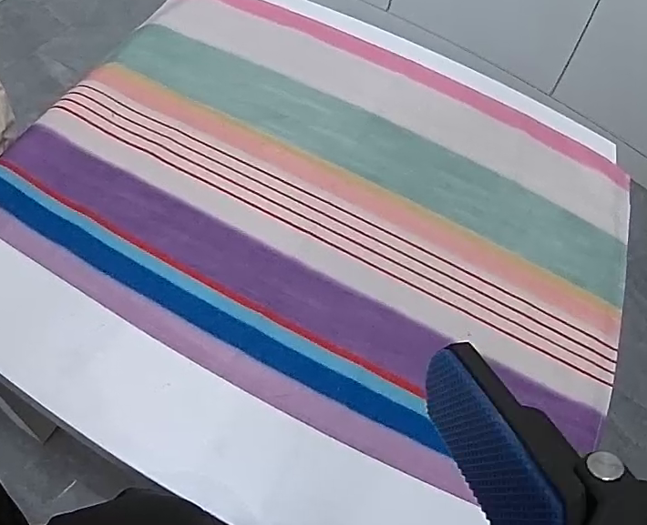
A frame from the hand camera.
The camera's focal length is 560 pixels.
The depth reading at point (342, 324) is 41.5 cm.
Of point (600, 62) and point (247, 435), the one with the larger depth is point (600, 62).
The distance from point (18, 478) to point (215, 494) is 52.7 cm.
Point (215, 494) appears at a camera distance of 33.1 cm.
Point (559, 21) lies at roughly 112.8 cm from the camera.
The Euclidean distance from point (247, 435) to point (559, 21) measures 117.2 cm.
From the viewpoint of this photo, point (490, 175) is 53.1 cm away.
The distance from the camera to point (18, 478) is 68.0 cm.
